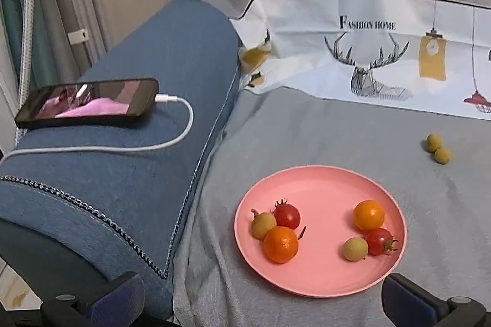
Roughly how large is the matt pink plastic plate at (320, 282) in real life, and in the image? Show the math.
True span ≈ 19.7 cm
Edge pixels: (233, 231), (405, 231)
Span in pixels = 405 - 233 = 172 px
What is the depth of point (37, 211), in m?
0.256
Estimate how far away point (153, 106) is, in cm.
36.2
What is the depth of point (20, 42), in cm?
71.0
